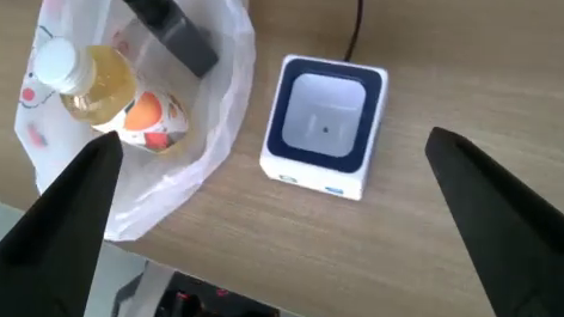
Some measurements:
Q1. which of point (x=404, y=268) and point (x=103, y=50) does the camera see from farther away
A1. Point (x=404, y=268)

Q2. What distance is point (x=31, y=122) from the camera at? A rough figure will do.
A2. 0.34 m

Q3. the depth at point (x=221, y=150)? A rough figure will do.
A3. 0.37 m

